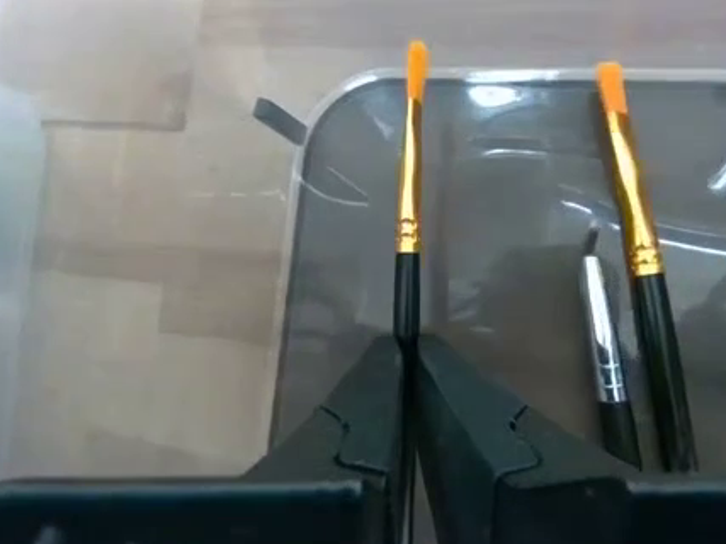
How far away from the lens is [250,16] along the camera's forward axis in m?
0.151

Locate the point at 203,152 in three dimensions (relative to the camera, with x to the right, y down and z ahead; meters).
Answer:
(-0.044, -0.033, 0.152)

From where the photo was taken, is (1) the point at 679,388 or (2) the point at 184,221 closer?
(1) the point at 679,388

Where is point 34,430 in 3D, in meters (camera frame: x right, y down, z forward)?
(-0.098, 0.047, 0.164)

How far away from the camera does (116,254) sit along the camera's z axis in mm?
159

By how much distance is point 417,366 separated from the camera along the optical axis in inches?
3.75

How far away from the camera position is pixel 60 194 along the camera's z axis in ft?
0.544

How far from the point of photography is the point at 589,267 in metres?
0.121

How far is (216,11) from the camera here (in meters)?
0.154

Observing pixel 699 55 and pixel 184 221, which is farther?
pixel 184 221

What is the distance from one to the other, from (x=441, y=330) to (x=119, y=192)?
0.100 m

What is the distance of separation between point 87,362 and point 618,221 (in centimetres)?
14.6

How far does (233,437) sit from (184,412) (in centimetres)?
1.6

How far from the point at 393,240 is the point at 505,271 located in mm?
28

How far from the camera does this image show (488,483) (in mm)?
63

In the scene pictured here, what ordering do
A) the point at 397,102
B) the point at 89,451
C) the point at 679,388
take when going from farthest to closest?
the point at 89,451 > the point at 397,102 > the point at 679,388

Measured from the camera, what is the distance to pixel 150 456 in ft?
0.498
